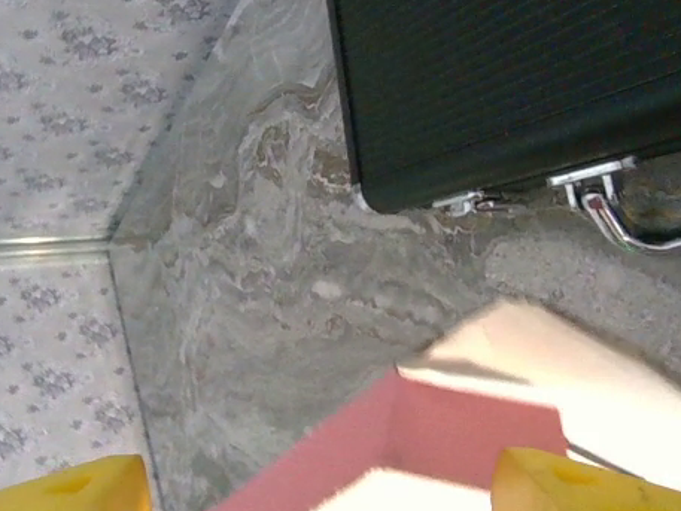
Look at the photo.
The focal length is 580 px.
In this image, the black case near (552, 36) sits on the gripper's right.
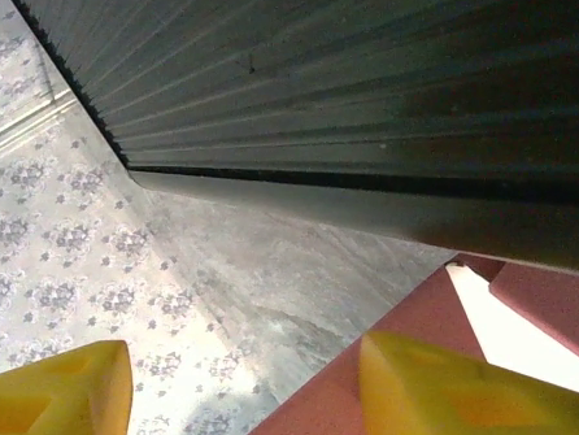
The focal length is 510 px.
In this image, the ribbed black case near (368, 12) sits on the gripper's right.
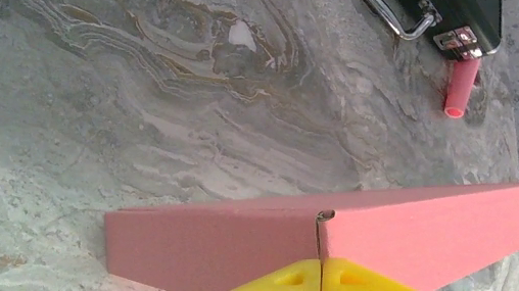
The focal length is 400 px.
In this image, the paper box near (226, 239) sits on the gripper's left.
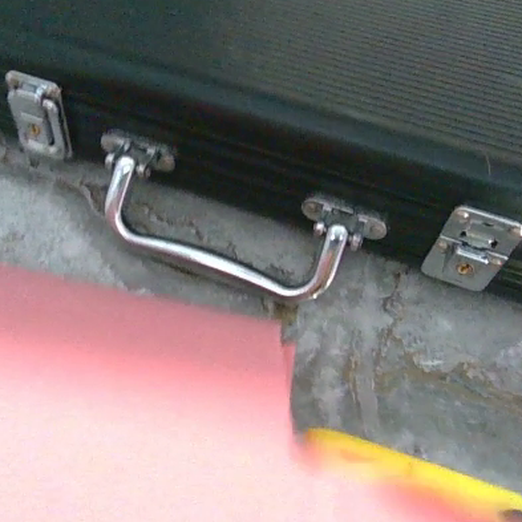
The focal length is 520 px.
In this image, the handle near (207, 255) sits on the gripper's left.
